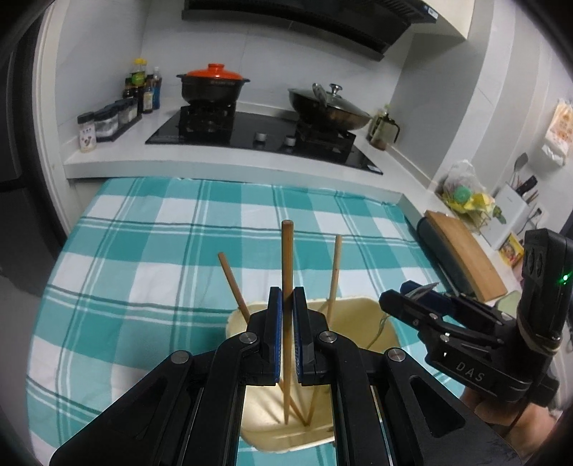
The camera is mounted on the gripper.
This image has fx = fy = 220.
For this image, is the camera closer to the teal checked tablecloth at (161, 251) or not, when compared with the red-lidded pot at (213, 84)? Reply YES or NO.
YES
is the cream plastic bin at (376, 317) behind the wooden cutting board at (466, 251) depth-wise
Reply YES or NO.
NO
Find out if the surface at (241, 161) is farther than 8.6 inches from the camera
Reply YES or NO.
YES
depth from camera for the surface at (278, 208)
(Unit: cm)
I'd say 49.0 centimeters.
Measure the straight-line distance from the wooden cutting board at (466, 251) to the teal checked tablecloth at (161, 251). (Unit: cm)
About 70.4 centimeters.
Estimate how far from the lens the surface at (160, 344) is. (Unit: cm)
Approximately 23.0 centimeters.
